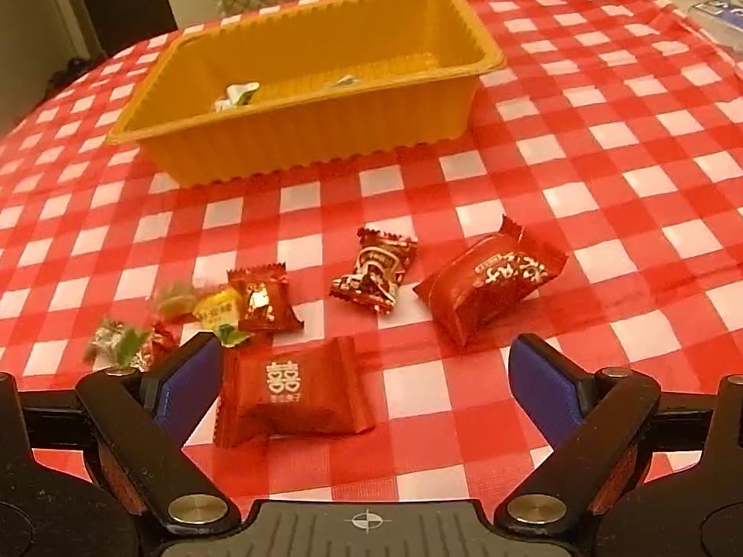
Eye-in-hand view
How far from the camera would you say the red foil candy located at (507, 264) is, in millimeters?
258 mm
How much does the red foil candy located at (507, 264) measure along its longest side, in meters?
0.063 m
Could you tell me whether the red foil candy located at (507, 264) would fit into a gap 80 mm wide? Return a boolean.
true
